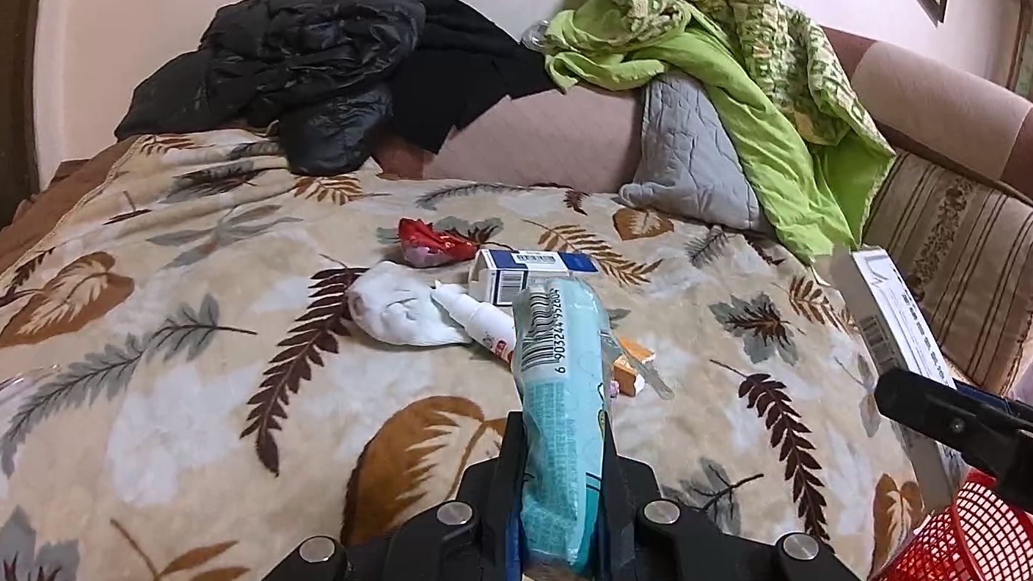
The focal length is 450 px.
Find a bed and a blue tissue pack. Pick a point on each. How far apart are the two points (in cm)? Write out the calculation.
Bed: pixel (194, 334), depth ≈ 24.6 cm
Blue tissue pack: pixel (561, 407), depth ≈ 9.4 cm
Gap in the image plane ≈ 26.0 cm
Depth gap = 24.6 − 9.4 = 15.2 cm
Straight-line distance = √(gap in the image plane² + depth gap²) = √(26.0² + 15.2²) = 30.1 cm
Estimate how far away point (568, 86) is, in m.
0.759
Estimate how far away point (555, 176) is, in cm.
78.4
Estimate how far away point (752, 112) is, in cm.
74.3
